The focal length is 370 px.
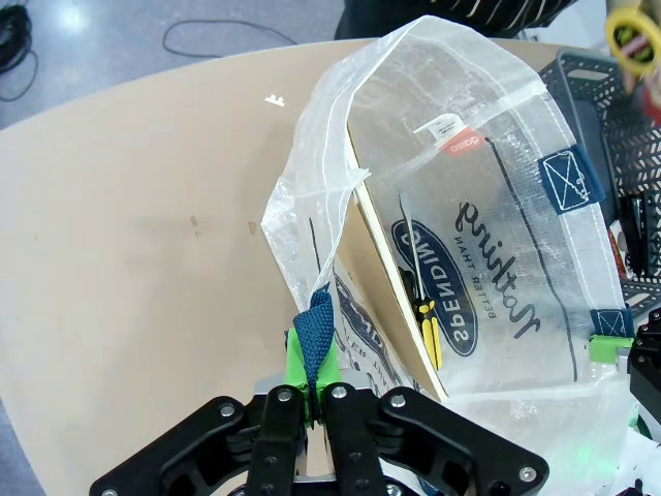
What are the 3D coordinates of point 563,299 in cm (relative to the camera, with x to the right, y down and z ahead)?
(17.1, 3.3, 23.6)

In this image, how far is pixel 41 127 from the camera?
12.74 inches

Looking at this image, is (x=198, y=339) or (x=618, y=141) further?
(x=618, y=141)

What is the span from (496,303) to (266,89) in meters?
0.309

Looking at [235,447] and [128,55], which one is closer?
[235,447]

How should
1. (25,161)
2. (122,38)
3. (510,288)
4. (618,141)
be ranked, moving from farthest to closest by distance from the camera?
(122,38) > (618,141) > (25,161) > (510,288)

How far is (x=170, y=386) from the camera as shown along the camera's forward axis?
349mm

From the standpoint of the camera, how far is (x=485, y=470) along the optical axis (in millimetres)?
73

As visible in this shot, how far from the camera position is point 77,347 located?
0.332m

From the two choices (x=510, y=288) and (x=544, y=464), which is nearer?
(x=544, y=464)

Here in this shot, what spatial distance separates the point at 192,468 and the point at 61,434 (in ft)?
1.307

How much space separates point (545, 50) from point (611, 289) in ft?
1.405

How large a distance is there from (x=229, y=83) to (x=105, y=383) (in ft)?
1.149

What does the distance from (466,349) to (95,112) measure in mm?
452

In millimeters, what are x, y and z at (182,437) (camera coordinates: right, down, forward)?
(-40, 49, 87)

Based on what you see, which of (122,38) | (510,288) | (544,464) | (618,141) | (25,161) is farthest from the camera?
(122,38)

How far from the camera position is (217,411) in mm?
98

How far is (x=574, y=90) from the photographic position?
0.417 m

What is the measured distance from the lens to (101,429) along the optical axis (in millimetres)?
332

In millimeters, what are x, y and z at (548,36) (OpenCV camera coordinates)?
(1053, -1041, 1366)

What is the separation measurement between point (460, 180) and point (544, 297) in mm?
109

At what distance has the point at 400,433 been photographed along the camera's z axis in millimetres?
97

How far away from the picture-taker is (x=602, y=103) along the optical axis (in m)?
0.432
